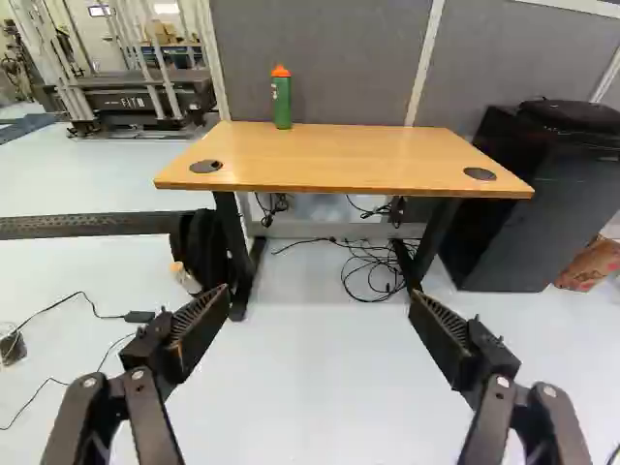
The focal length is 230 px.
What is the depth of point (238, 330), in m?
1.020
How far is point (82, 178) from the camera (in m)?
2.090
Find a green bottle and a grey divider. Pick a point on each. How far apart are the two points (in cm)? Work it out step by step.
Green bottle: at (281, 75), depth ≈ 86.2 cm
Grey divider: at (350, 53), depth ≈ 92.4 cm
Difference in the image plane ≈ 29.8 cm
Depth difference = 92.4 - 86.2 = 6.2 cm
Straight-line distance = sqrt(difference in the image plane^2 + depth difference^2) = sqrt(29.8^2 + 6.2^2) = 30.4 cm
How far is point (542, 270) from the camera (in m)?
1.116
